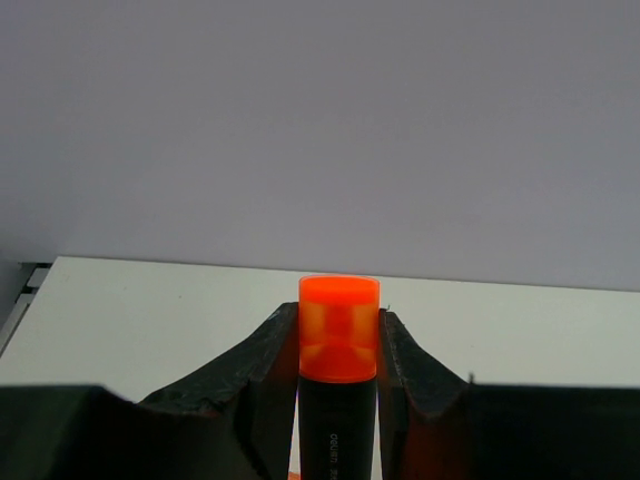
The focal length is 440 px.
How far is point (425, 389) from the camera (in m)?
0.081
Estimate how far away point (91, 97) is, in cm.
26.2
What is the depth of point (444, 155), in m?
0.273
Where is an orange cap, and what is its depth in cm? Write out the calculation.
Position in the image: (337, 305)
Edge pixels: (336, 382), (339, 277)
Span in the image = √((339 − 336)² + (382 − 277)²) = 105 px
Actual span ≈ 3.3 cm
Distance from the camera = focal length × actual span / span in the image = 440 × 3.3 / 105 = 13.8 cm
